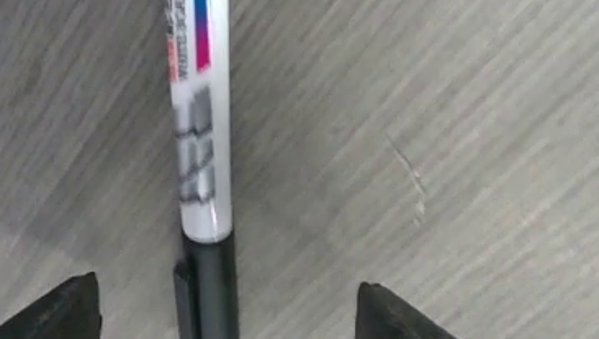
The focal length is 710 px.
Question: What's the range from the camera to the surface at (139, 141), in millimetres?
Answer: I'd estimate 137 mm.

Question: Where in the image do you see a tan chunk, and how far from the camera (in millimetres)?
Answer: The camera can't see the tan chunk from here.

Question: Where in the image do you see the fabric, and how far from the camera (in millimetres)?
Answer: I can't see the fabric here.

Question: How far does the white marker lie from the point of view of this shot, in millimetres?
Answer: It's 124 mm away.

